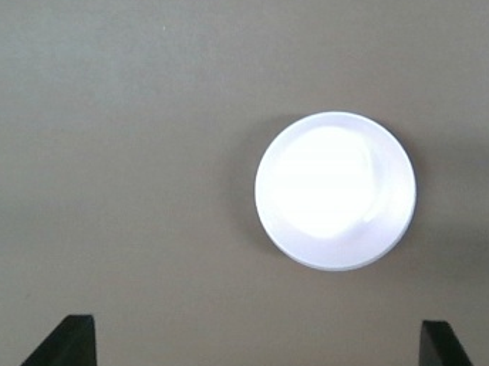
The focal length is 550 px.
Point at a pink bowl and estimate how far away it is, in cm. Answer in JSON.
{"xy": [336, 192], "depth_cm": 45.8}
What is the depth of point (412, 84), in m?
0.45
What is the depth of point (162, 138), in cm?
45.7
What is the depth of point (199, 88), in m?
0.45
